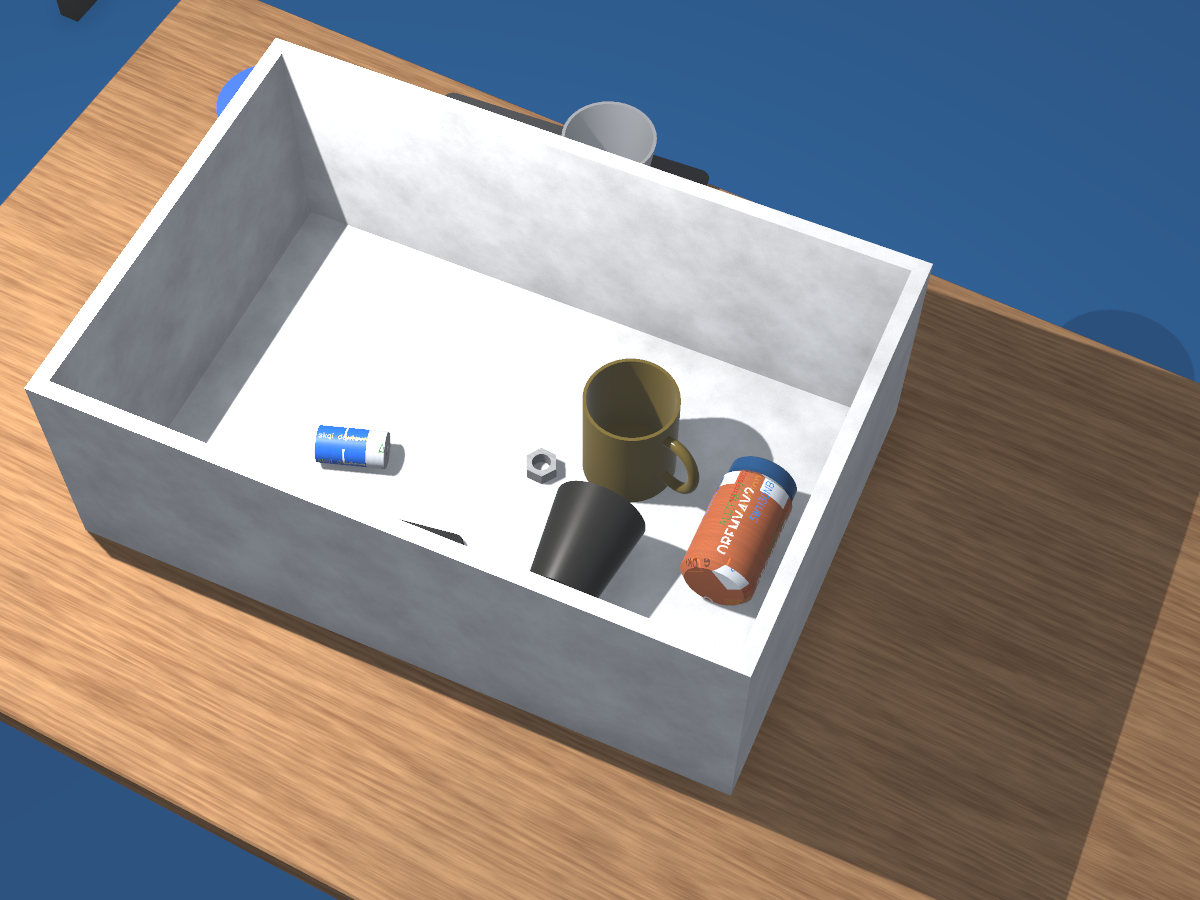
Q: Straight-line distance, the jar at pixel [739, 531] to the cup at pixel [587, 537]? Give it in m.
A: 0.13 m.
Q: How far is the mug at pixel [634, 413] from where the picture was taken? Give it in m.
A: 1.75 m.
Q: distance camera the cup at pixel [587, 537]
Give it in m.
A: 1.62 m.
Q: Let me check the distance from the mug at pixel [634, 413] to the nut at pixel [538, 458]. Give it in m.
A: 0.09 m.
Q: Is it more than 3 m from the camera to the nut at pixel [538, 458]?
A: No.
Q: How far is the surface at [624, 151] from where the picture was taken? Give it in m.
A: 1.89 m.
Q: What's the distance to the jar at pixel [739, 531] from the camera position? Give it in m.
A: 1.63 m.
